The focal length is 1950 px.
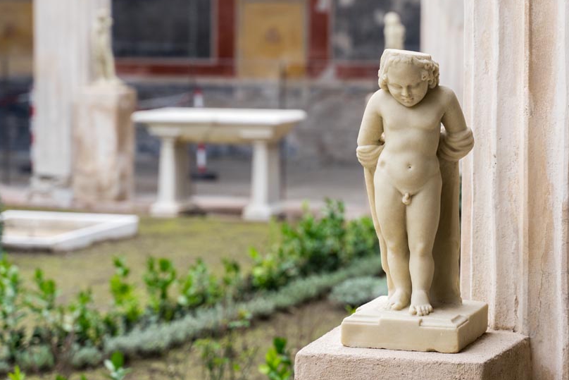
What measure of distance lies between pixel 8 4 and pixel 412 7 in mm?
5988

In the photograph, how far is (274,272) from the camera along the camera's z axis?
40.7 feet

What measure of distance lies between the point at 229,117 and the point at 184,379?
9.74 meters

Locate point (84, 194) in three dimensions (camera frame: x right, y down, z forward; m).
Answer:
(-2.05, 0.05, 20.02)

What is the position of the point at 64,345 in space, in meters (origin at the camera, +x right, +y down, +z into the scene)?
(-1.09, 0.77, 9.70)

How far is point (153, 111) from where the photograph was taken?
19352 mm

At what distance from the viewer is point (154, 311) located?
430 inches

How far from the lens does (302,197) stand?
847 inches

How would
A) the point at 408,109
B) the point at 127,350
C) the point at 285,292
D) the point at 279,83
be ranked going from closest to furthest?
the point at 408,109 < the point at 127,350 < the point at 285,292 < the point at 279,83

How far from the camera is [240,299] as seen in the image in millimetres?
11688

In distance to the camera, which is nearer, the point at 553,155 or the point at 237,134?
the point at 553,155

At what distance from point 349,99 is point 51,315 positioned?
16.9m

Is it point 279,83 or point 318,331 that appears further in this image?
point 279,83

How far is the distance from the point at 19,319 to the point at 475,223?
402cm

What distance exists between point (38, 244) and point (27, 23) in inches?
523

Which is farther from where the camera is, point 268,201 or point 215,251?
point 268,201

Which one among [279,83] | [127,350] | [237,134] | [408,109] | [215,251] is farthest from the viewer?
[279,83]

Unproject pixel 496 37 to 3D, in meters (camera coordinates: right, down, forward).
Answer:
(0.62, -0.45, 5.76)

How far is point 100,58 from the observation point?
19.9m

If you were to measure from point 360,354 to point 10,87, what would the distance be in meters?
23.1

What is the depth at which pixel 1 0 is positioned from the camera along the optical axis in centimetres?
2813

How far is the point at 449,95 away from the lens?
5508 mm

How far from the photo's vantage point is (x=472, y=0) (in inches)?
231
